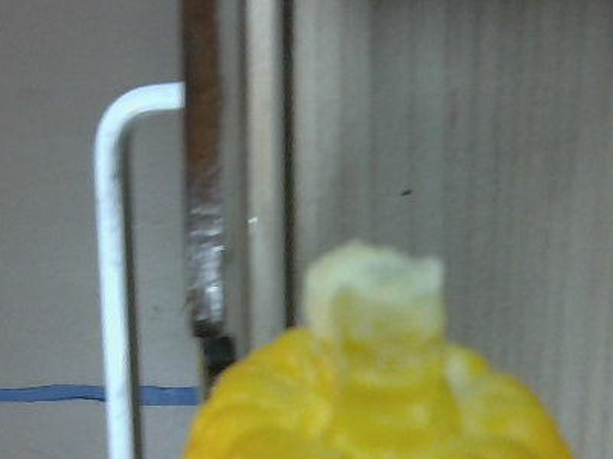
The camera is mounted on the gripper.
The direct distance between the surface at (407,92) and the surface at (154,78) works out to sixteen centimetres.
The actual distance between the surface at (327,105) and the surface at (420,380) is close to fourteen centimetres.
With the surface at (468,386) set to zero depth, the surface at (110,86) sits at twenty-three centimetres.
Of the surface at (420,380) and the surface at (154,78), the camera is closer to the surface at (420,380).
Comparing how far the surface at (336,311) and the surface at (327,105) are from the camera, the nearer is the surface at (336,311).
